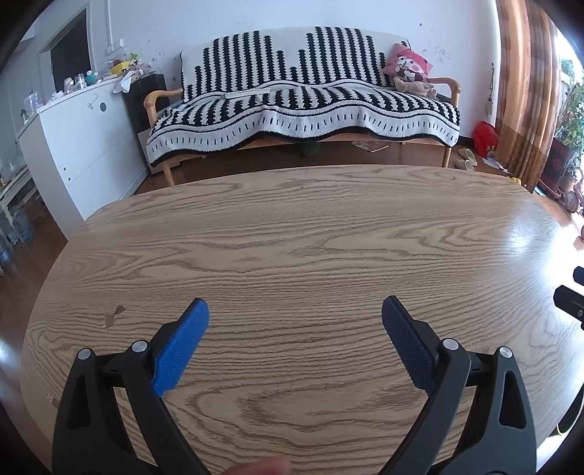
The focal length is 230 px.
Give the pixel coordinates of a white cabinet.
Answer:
(84, 146)

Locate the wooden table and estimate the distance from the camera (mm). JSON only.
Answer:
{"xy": [292, 238], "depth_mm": 277}

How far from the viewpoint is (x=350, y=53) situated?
106.8cm

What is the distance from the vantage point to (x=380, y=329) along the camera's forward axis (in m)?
0.184

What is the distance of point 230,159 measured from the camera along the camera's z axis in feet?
4.905

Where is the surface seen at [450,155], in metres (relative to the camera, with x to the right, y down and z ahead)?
(1.331, -0.686, 1.456)

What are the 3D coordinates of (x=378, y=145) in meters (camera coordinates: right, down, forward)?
(0.661, -0.705, 1.543)

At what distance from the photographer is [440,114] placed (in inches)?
32.71

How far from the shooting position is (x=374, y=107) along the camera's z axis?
83.7 centimetres

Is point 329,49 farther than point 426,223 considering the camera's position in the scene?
Yes

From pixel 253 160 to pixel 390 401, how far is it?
4.975ft

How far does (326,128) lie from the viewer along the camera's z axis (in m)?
0.899

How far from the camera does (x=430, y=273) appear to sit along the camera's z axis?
22.0 cm

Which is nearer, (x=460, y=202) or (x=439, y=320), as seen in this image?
(x=439, y=320)

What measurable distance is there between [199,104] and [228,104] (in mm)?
247

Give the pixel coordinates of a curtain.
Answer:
(526, 88)

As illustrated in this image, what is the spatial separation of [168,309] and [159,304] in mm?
16

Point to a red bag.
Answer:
(484, 133)

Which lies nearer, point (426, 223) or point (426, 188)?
point (426, 223)

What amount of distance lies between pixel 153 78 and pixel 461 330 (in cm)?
185.0

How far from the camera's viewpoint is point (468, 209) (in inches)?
11.57
